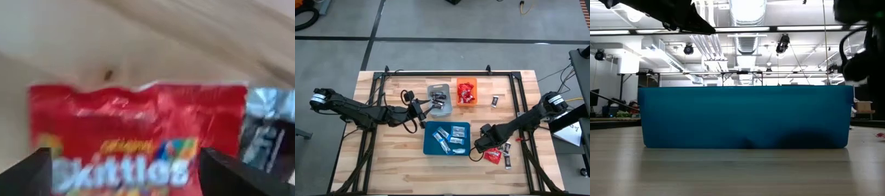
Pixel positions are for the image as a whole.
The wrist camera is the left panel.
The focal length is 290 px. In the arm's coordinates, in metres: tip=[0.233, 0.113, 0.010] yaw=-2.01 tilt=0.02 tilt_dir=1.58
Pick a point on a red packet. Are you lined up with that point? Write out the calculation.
Red packet: pixel (138, 169)
Spot straight below the gripper: (131, 147)
Offset right in the picture ≈ 0.004 m
Offset up in the picture ≈ -0.010 m
Picture right, in the arm's axes = (cos(yaw), sin(yaw)) = (cos(-2.01), sin(-2.01)) = (-0.425, -0.905)
Picture up, in the arm's axes = (-sin(yaw), cos(yaw)) = (0.905, -0.425)
Move = offset right × picture right + offset up × picture up = 0.004 × (-0.425, -0.905) + (-0.010) × (0.905, -0.425) = (-0.011, 0.001) m
New position = tip + move = (0.233, 0.113) + (-0.011, 0.001) = (0.222, 0.114) m
Distance to move = √((-0.011)² + 0.001²) = 0.011 m
Lined up (within 0.02 m)? 0.011 < 0.02, so yes
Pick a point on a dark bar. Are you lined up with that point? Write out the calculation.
Dark bar: pixel (278, 129)
Spot straight below the gripper: (131, 147)
Offset right in the picture ≈ 0.061 m
Offset up in the picture ≈ 0.007 m
Picture right, in the arm's axes = (cos(yaw), sin(yaw)) = (cos(-2.01), sin(-2.01)) = (-0.425, -0.905)
Picture up, in the arm's axes = (-sin(yaw), cos(yaw)) = (0.905, -0.425)
Move = offset right × picture right + offset up × picture up = 0.061 × (-0.425, -0.905) + 0.007 × (0.905, -0.425) = (-0.020, -0.058) m
New position = tip + move = (0.233, 0.113) + (-0.020, -0.058) = (0.213, 0.055) m
Distance to move = √((-0.020)² + (-0.058)²) = 0.061 m
Lined up (within 0.02 m)? 0.061 ≥ 0.02, so no
